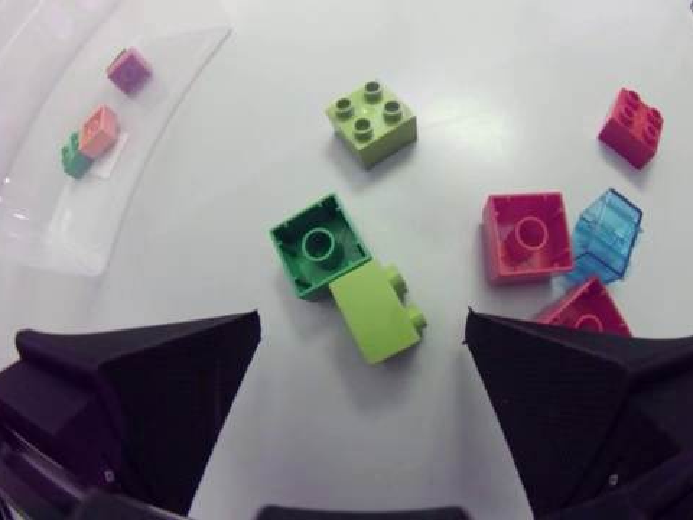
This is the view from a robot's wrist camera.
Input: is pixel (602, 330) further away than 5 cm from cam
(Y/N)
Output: Y
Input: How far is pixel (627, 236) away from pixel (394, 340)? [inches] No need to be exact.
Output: roughly 4 in
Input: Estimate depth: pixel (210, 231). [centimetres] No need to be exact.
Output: roughly 17 cm
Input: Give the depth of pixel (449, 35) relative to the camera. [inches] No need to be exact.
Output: roughly 6 in
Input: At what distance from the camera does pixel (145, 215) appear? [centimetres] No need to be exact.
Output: roughly 18 cm
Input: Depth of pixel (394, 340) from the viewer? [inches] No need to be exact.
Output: roughly 4 in
